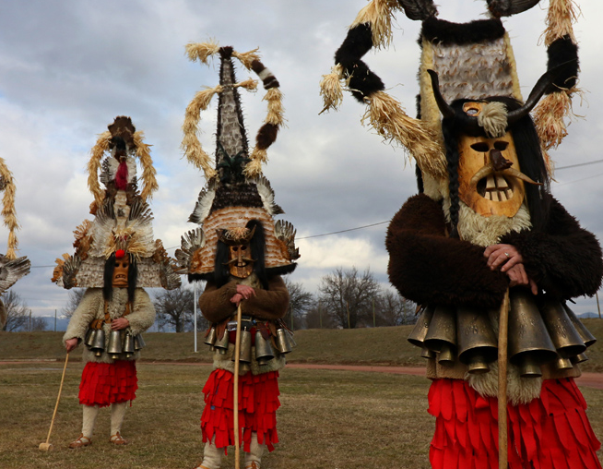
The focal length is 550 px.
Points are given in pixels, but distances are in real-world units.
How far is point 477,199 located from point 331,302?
55.0 meters

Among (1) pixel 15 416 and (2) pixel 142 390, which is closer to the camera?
(1) pixel 15 416

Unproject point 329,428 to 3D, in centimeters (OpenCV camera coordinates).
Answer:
(36, 246, 716)

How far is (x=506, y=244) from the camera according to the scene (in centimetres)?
260

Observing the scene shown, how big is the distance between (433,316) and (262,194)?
123 inches

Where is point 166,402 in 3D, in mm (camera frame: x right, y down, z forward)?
(-2346, 2904, 9747)

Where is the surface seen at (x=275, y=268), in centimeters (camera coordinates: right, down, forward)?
(-25, 32, 532)

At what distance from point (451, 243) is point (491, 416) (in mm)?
861

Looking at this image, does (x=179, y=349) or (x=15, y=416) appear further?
(x=179, y=349)

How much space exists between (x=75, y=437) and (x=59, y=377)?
386 inches

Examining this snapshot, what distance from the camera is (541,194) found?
9.46ft

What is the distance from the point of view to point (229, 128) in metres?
5.53

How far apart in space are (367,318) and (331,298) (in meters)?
4.24

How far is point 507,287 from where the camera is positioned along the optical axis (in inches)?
100

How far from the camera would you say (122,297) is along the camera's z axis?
6469 mm

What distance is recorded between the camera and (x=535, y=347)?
252 cm

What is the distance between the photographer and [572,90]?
3151 millimetres

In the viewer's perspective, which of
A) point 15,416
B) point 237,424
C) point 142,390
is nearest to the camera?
point 237,424

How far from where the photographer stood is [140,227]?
672 cm

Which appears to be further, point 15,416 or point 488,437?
point 15,416

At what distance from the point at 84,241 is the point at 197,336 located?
31.1 meters

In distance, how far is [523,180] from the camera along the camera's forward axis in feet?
9.26

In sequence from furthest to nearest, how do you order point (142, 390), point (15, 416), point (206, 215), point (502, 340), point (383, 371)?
1. point (383, 371)
2. point (142, 390)
3. point (15, 416)
4. point (206, 215)
5. point (502, 340)
